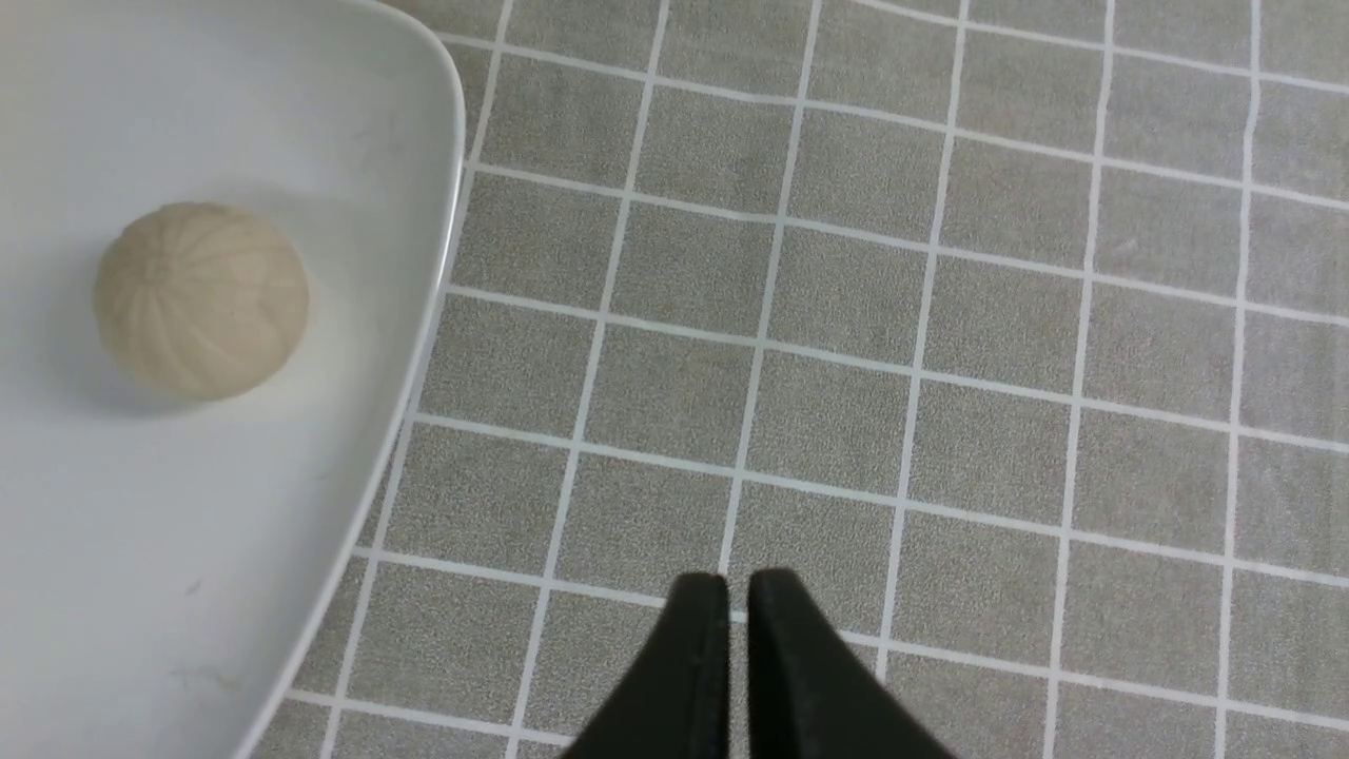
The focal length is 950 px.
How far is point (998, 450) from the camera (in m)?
0.29
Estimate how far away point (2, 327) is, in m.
0.27
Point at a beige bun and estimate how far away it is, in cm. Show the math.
Pixel: (201, 298)
Edges: (127, 373), (273, 227)
Apparent size = √((273 − 127)² + (373 − 227)²) = 206 px
Real size ≈ 5.3 cm
Distance from the camera = focal length × real size ÷ apparent size = 950 × 5.3 ÷ 206 = 24.4 cm
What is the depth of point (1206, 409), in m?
0.29
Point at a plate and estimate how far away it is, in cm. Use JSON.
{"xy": [348, 442], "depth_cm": 26.9}
